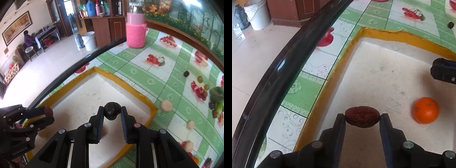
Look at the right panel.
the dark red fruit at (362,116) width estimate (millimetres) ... 19
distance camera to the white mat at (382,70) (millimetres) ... 210
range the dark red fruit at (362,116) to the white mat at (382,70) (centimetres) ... 11
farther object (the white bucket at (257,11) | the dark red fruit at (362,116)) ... white bucket
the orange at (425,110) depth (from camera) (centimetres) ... 16
